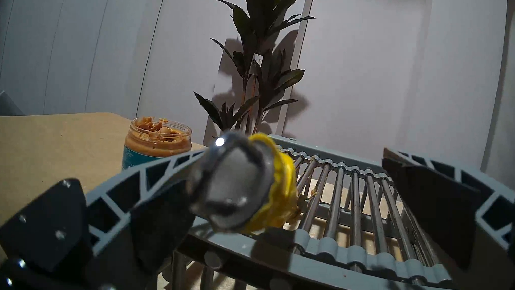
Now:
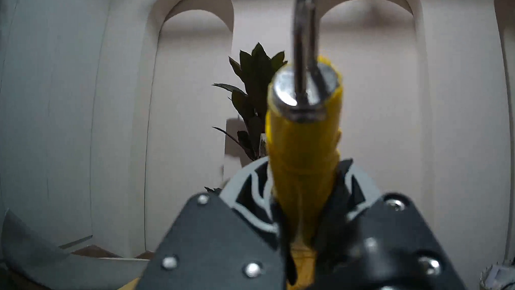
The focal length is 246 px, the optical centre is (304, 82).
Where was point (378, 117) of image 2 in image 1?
[370, 66]
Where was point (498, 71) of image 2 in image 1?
[496, 45]
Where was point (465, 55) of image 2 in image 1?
[467, 22]
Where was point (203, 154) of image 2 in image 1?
[199, 70]
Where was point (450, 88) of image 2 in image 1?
[445, 50]
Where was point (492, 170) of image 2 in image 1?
[467, 138]
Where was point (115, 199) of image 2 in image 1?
[111, 99]
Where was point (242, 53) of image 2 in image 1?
out of view
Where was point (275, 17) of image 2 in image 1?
out of view
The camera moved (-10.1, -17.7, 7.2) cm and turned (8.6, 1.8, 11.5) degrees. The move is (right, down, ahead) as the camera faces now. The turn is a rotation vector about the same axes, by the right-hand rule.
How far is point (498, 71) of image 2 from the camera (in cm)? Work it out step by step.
In image 1: (496, 45)
Lens distortion: too large to triangulate
Depth by eye ~ 140.2 cm
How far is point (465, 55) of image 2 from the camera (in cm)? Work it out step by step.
In image 1: (467, 22)
Lens distortion: too large to triangulate
Depth by eye ~ 145.3 cm
